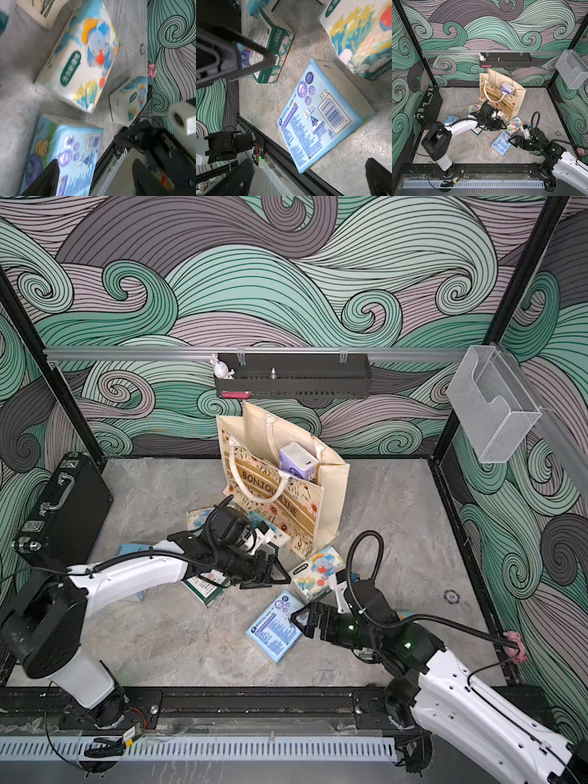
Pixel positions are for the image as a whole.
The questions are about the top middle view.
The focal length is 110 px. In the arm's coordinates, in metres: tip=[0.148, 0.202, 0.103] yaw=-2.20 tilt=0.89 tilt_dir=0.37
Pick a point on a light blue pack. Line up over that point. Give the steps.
Light blue pack: at (316, 114)
Where the gripper would land: (357, 136)
Offset right in the picture ~ -0.026 m
Offset up in the picture ~ 0.033 m
Picture right, in the arm's axes = (cos(yaw), sin(yaw)) = (cos(-2.20), sin(-2.20)) = (-0.589, -0.808)
Picture up, in the arm's axes = (-sin(yaw), cos(yaw)) = (0.808, -0.589)
Move = offset right * picture right + offset up * picture up = -0.026 * (-0.589, -0.808) + 0.033 * (0.808, -0.589) = (0.042, 0.002) m
Goal = tip + move = (0.148, 0.202) + (0.042, 0.002) = (0.190, 0.204) m
Distance to move = sqrt(0.042**2 + 0.002**2) = 0.042 m
Already lined up (within 0.02 m)? 0.042 >= 0.02, so no
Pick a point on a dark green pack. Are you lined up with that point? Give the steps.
Dark green pack: at (275, 45)
Where the gripper would land: (357, 136)
Offset right in the picture ~ -0.160 m
Offset up in the picture ~ 0.155 m
Picture right, in the arm's axes = (cos(yaw), sin(yaw)) = (cos(-2.20), sin(-2.20)) = (-0.589, -0.808)
Picture up, in the arm's axes = (-sin(yaw), cos(yaw)) = (0.808, -0.589)
Move = offset right * picture right + offset up * picture up = -0.160 * (-0.589, -0.808) + 0.155 * (0.808, -0.589) = (0.219, 0.038) m
Goal = tip + move = (0.148, 0.202) + (0.219, 0.038) = (0.367, 0.240) m
Distance to move = sqrt(0.219**2 + 0.038**2) = 0.222 m
Lined up (within 0.02 m)? 0.222 >= 0.02, so no
